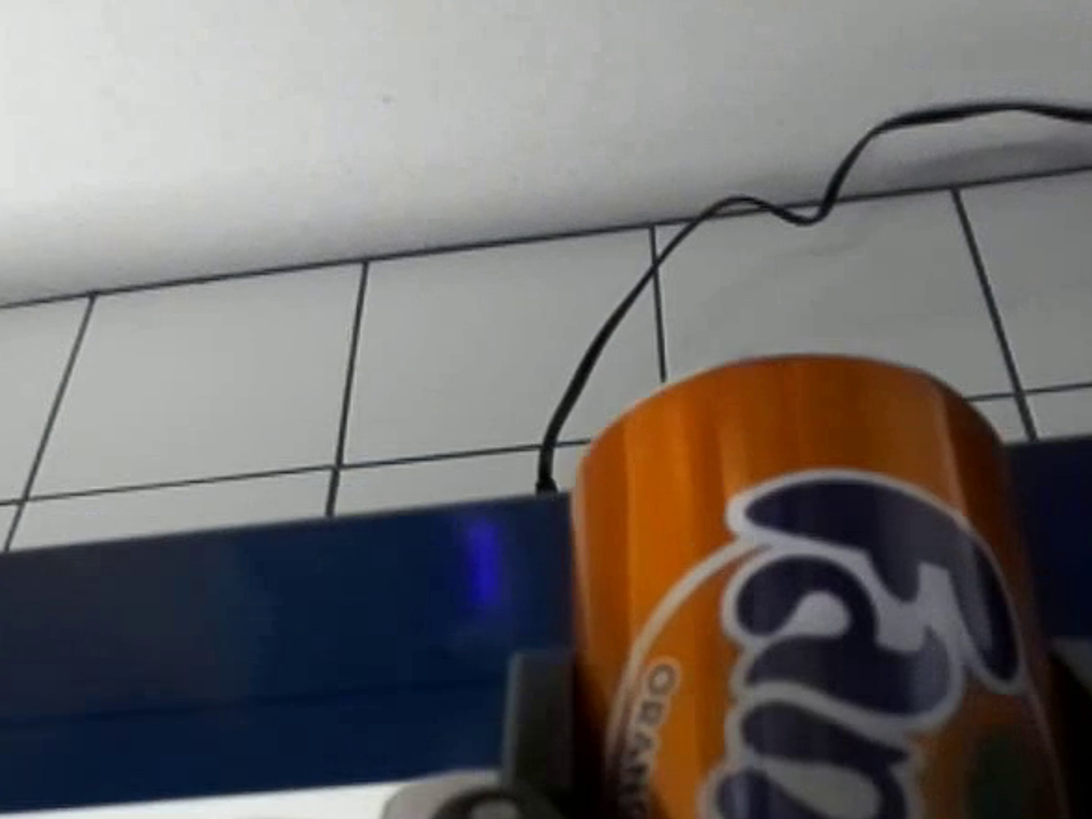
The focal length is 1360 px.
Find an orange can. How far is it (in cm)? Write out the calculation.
Position in the image: (827, 663)
Edges: (599, 753), (1047, 660)
Size in the image = √((1047 − 599)² + (753 − 660)²) = 458 px
True size ≈ 4.9 cm
Distance from the camera = focal length × true size / size in the image = 1360 × 4.9 / 458 = 14.6 cm
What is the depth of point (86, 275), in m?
0.964
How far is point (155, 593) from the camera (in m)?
0.307
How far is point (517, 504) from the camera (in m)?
0.308
